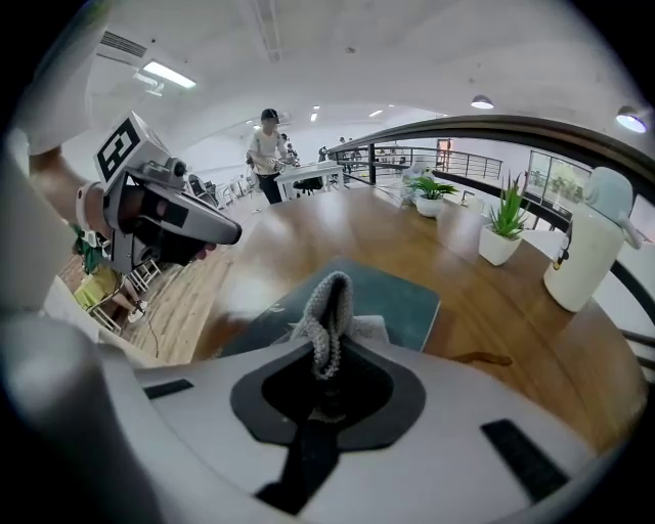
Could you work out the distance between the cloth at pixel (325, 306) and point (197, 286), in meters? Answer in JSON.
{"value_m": 2.086}

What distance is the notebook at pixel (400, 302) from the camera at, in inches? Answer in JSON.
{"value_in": 5.4}

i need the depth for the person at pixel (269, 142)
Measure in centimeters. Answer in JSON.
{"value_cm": 151.0}

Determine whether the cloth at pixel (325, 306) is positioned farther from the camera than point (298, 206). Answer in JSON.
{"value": false}

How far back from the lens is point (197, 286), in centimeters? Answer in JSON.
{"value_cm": 146.6}

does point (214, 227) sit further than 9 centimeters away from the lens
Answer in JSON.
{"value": true}

